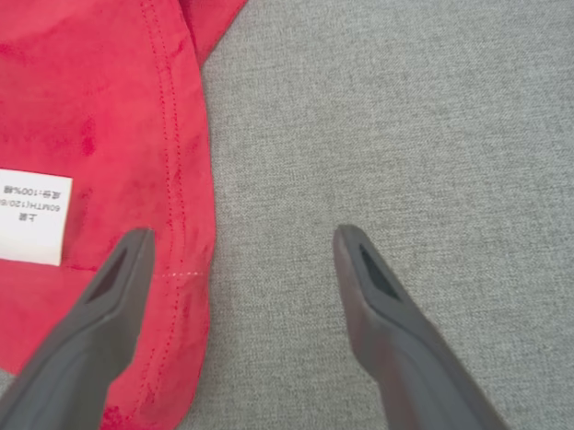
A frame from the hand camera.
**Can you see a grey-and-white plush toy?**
no

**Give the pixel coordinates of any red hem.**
(166, 139)

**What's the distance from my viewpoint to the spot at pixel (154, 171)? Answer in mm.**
around 169 mm

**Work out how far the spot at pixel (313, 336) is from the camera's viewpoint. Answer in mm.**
around 154 mm

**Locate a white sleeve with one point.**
white sleeve not found

